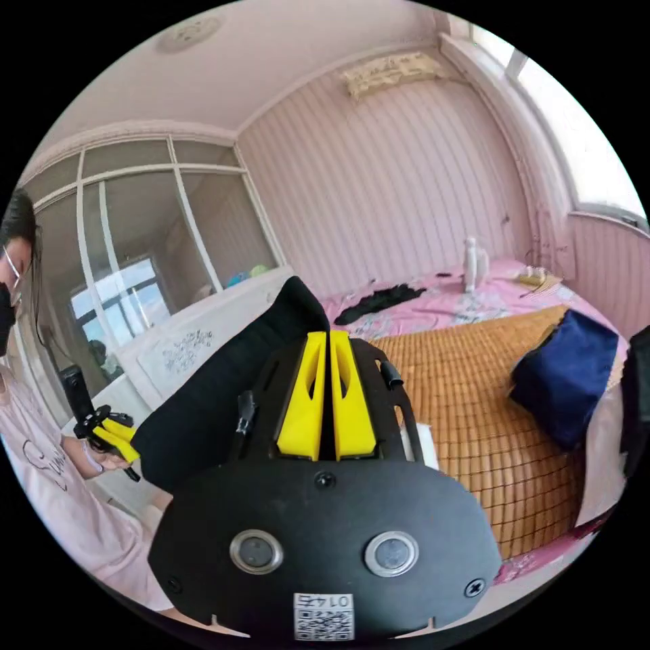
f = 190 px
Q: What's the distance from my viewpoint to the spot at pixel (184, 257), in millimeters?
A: 1511 mm
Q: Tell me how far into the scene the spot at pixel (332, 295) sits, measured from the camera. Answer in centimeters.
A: 242.0 cm
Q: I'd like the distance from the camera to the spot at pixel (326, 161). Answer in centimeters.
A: 163.0 cm
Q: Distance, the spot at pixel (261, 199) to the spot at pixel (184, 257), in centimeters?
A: 135.5 cm
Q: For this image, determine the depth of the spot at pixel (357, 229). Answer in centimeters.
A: 194.3 cm
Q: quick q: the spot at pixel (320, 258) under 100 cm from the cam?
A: no
